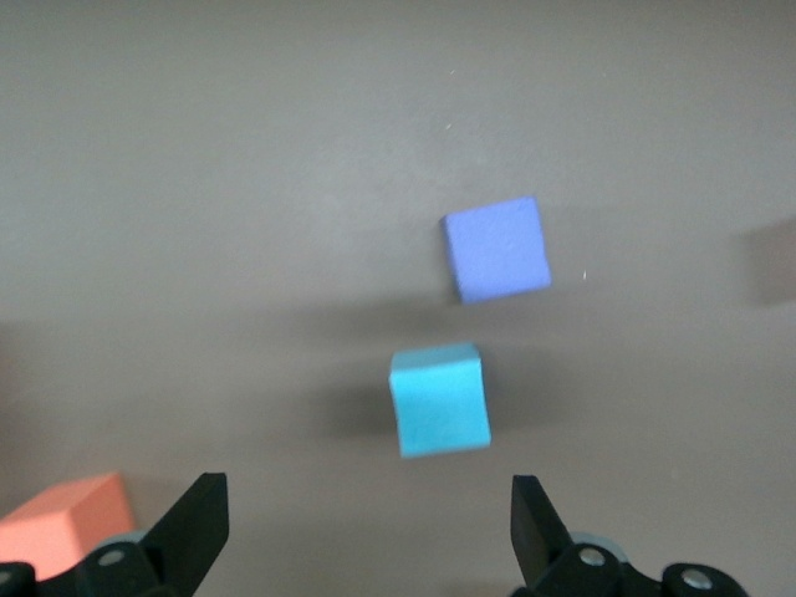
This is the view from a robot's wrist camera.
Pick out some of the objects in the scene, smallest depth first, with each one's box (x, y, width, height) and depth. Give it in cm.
- blue cube: [443, 198, 108, 105]; 30.8 cm
- blue cube: [389, 343, 102, 115]; 32.4 cm
- orange cube: [0, 473, 133, 107]; 33.8 cm

